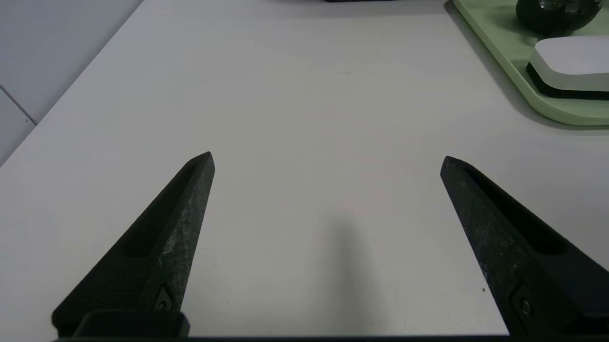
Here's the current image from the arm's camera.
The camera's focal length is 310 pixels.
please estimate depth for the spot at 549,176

~21.4 cm

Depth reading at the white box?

~25.5 cm

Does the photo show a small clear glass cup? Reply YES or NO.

NO

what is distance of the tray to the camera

~29.0 cm

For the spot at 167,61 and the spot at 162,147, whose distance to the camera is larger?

The spot at 167,61

